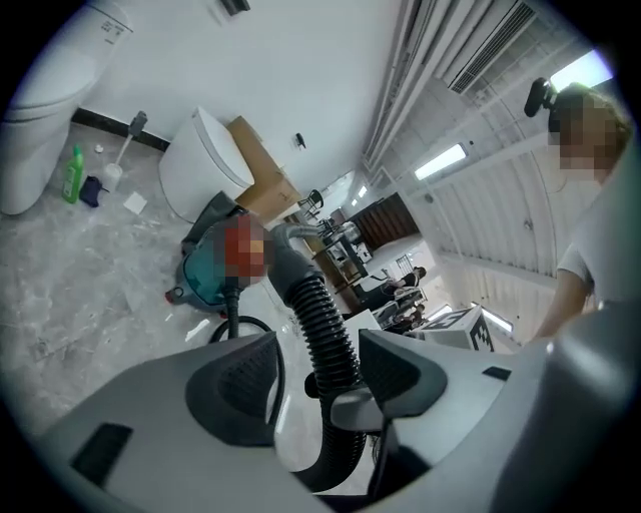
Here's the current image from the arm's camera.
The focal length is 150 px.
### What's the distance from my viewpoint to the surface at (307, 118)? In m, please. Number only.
1.46

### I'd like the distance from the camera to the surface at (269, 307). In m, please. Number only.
1.11

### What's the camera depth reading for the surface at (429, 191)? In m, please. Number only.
2.33

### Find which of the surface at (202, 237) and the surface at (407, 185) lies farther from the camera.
surface at (407, 185)

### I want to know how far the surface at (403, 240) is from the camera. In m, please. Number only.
4.14

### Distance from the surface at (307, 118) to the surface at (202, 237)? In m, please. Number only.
1.91

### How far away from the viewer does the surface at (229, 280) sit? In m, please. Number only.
0.52

